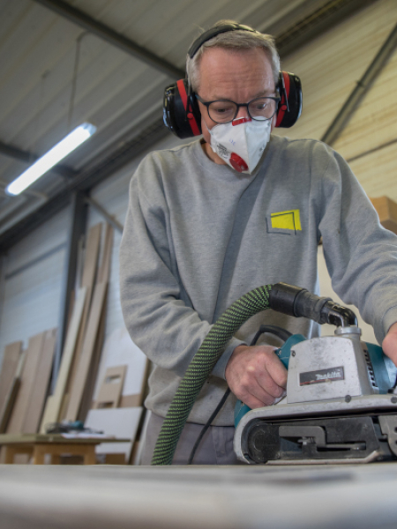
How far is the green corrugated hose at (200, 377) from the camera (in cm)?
88.5
